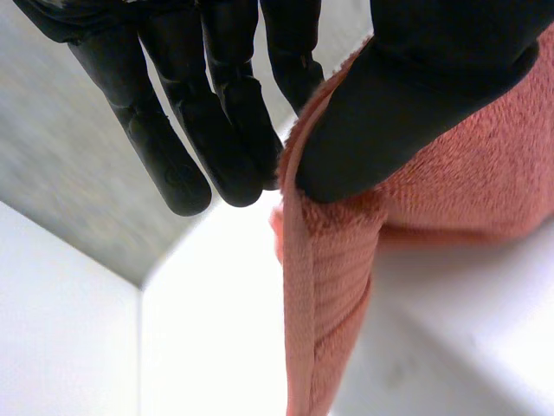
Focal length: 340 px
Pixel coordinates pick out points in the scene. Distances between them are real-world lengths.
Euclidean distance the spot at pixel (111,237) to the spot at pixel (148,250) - 0.077 m
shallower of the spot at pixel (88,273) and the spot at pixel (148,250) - The spot at pixel (88,273)
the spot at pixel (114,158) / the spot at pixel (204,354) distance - 0.431 m
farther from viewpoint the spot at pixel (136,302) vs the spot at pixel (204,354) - The spot at pixel (136,302)
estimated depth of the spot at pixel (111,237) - 0.688 m
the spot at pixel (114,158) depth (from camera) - 0.652 m
